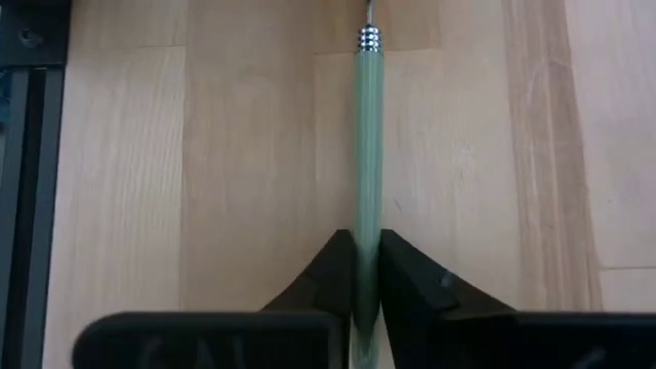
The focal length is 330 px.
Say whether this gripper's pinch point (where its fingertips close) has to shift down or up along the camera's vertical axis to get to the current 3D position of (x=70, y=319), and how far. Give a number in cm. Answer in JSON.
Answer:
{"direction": "down", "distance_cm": 2.3}

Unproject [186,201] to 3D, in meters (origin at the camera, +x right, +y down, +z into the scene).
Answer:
(-0.044, 0.005, 0.101)

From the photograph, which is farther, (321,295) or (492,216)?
(492,216)

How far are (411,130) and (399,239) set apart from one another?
0.107 feet

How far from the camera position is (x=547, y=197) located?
97mm

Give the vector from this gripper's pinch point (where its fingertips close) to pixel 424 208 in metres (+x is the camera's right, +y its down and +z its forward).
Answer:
(0.017, -0.012, -0.012)

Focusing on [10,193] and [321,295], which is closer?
[321,295]

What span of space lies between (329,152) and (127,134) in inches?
2.54

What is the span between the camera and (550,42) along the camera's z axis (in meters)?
0.10

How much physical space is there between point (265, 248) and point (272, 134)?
0.04 metres

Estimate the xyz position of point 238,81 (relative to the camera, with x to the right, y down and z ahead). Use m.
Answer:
(-0.030, -0.034, 0.106)

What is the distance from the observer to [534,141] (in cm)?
9.8

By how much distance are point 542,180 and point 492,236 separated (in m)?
0.02

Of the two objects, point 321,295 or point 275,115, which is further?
point 275,115

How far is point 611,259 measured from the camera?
3.75 inches

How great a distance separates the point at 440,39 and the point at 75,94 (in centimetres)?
11.8

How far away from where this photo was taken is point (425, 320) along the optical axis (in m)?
0.06

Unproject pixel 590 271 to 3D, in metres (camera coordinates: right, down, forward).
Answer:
(0.076, 0.025, 0.095)

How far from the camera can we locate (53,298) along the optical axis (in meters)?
0.10

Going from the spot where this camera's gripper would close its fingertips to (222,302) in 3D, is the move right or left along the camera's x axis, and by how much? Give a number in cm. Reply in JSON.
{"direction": "left", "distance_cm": 4.3}

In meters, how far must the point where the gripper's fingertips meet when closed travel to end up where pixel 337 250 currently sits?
0.03

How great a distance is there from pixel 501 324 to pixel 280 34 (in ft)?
0.34

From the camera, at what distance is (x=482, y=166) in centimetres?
9.8

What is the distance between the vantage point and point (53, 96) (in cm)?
10.7

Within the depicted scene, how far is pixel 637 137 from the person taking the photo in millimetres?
98
